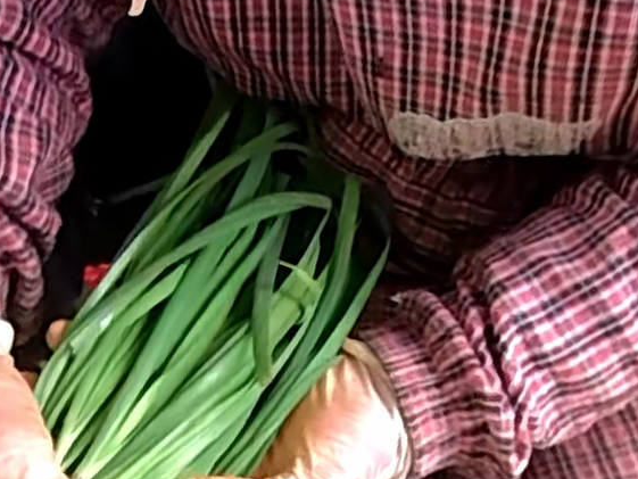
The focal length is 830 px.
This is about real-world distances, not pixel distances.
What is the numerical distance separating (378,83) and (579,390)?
0.159m

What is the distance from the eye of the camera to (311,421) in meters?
0.336

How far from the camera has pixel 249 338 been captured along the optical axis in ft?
1.127

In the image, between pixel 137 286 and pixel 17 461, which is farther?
pixel 137 286

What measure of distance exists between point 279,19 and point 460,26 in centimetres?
10.2

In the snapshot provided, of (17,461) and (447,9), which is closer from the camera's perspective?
(17,461)

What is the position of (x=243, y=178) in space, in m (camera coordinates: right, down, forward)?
(-0.036, -0.029, 0.401)

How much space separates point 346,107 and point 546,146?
0.102 metres

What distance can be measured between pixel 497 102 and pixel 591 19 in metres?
0.057

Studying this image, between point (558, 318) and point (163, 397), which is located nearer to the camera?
point (163, 397)

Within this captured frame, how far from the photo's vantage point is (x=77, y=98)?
41.6cm

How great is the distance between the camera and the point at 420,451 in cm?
34.8

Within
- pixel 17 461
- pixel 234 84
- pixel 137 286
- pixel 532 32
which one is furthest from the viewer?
pixel 234 84

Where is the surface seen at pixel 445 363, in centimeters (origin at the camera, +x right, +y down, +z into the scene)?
(5.3, 5.3, 35.4)

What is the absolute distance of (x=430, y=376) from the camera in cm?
35.4

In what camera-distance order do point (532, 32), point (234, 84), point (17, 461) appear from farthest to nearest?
point (234, 84), point (532, 32), point (17, 461)

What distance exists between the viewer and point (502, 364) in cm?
35.1

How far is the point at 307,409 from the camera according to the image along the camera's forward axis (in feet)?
1.133

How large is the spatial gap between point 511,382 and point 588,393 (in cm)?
4.2

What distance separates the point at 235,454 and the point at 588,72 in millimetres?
197

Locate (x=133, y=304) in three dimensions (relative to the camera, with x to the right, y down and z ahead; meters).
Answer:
(-0.077, 0.027, 0.342)

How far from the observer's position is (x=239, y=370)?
1.109 feet

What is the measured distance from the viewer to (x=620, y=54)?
29.7 cm
